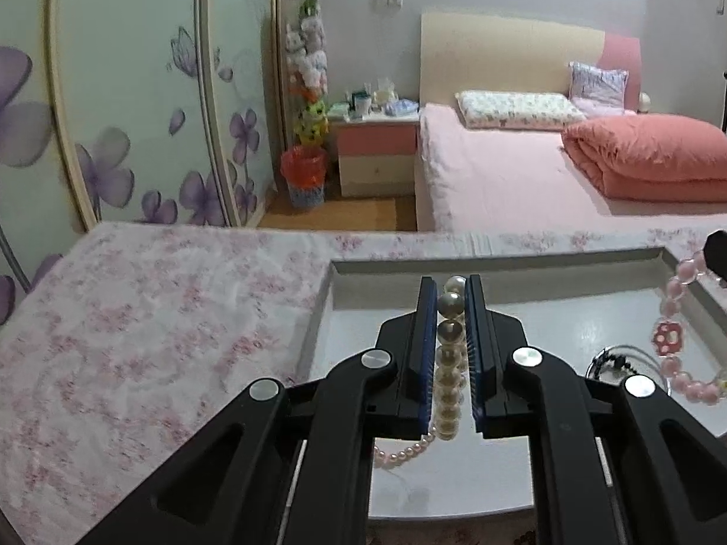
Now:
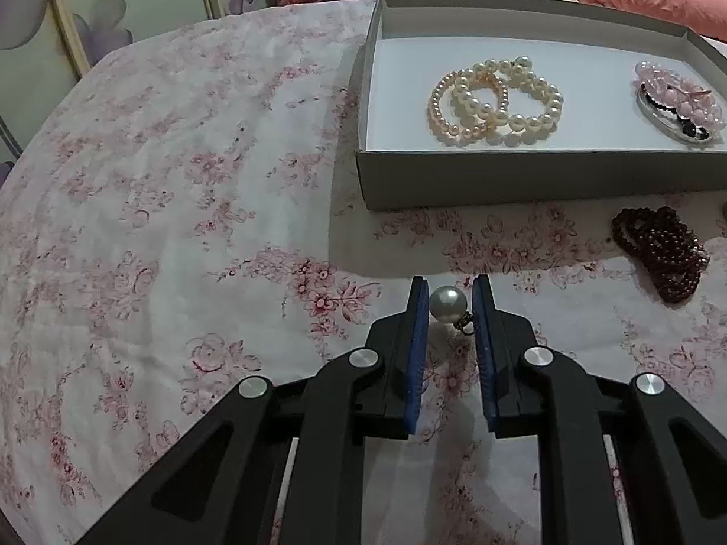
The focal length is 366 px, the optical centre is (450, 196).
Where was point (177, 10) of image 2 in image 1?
[181, 156]
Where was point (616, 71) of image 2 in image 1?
[571, 339]
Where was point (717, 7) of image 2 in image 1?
[708, 147]
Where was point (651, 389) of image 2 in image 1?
on the gripper
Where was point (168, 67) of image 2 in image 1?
[146, 286]
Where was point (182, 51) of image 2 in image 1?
[159, 266]
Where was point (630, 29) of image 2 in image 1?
[597, 269]
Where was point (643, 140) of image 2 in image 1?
hidden
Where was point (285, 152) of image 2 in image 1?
hidden
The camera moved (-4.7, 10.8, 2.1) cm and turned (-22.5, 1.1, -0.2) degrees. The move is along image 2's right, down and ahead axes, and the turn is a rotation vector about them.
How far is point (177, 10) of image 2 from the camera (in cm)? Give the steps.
Match in image 1: (181, 156)
Lens distortion: too large to triangulate
Depth by eye ≈ 89.5 cm
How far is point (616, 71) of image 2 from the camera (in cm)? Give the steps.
Match in image 1: (571, 339)
Lens distortion: too large to triangulate
Depth by eye ≈ 27.1 cm
